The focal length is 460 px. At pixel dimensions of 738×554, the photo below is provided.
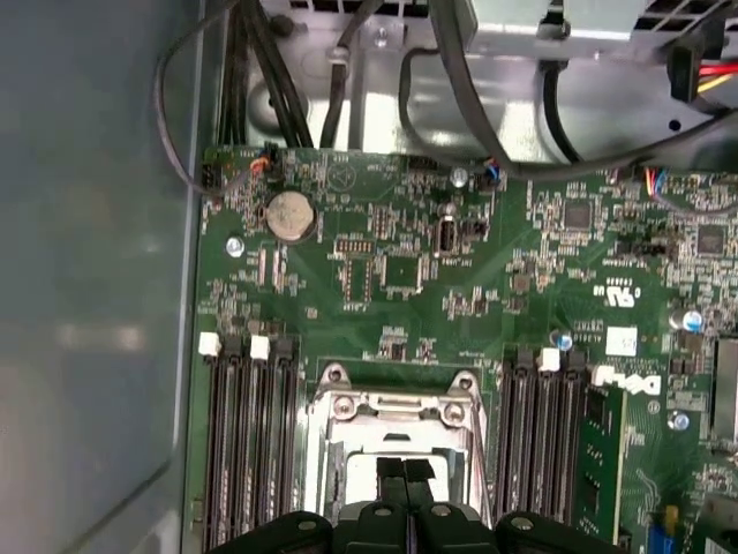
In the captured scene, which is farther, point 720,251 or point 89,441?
point 720,251

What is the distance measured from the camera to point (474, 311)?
19.6 centimetres

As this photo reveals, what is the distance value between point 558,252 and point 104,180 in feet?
0.56

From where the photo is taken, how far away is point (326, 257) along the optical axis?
0.646 ft

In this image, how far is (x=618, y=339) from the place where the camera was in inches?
7.68

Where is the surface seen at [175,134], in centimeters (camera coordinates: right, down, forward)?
(-7.5, -5.8, 17.7)

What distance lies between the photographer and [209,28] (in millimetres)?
189

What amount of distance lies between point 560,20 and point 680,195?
121mm

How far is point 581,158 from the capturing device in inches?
7.81

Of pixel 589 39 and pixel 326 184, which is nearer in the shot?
pixel 589 39

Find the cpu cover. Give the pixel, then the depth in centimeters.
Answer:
(397, 406), 19.0 centimeters

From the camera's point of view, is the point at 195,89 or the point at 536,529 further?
the point at 195,89

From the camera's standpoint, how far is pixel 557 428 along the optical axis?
192 mm

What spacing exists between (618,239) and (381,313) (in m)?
0.11

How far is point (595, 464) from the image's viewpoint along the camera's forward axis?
6.95 inches

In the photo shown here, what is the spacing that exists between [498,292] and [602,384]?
0.05 metres

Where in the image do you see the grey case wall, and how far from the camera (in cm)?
[93,287], 13.1 cm

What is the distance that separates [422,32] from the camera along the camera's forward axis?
207 millimetres

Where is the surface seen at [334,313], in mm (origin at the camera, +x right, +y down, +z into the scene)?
(-15, 13, 197)
